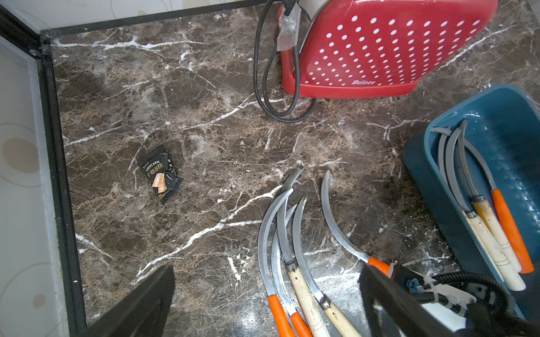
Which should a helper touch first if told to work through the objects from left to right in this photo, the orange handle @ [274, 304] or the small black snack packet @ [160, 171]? the small black snack packet
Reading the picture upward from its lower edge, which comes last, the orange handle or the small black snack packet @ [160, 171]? the small black snack packet
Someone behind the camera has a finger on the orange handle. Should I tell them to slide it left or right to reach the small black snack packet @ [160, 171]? left
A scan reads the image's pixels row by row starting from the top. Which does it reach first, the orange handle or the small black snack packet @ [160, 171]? the small black snack packet
